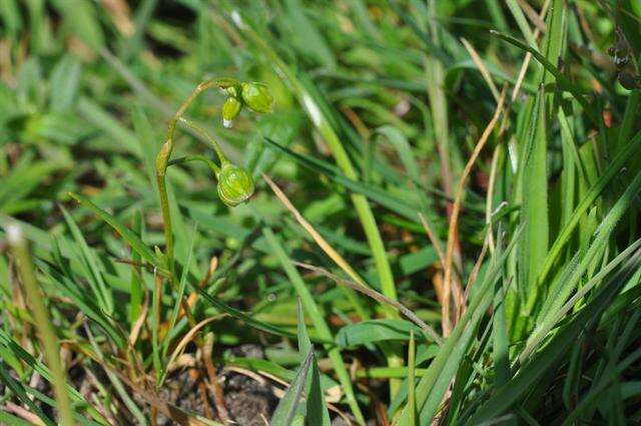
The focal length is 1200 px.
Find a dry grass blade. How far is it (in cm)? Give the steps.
Pixel: (457, 208)
Edge pixels: (445, 335), (505, 86)
Size in pixels = sqrt((505 - 445)^2 + (335 - 86)^2) = 256 px
Real size ≈ 3.3 cm
Depth = focal length * real size / size in pixels = 1200 * 3.3 / 256 = 15.5 cm
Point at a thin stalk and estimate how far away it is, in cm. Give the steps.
Pixel: (347, 170)
Edge pixels: (235, 11), (398, 387)
Size in pixels = sqrt((398 - 235)^2 + (387 - 11)^2) = 410 px
Real size ≈ 5.9 cm
Depth = focal length * real size / size in pixels = 1200 * 5.9 / 410 = 17.3 cm
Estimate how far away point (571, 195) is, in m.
0.150
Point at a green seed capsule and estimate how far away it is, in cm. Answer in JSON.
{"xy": [234, 184], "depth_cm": 14.1}
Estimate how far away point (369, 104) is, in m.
0.204
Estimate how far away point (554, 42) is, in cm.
15.0
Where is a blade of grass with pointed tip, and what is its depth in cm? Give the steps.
Pixel: (316, 320)
Edge pixels: (268, 228), (363, 422)
Size in pixels = sqrt((363 - 268)^2 + (422 - 228)^2) = 216 px
Real size ≈ 2.8 cm
Depth = focal length * real size / size in pixels = 1200 * 2.8 / 216 = 15.6 cm
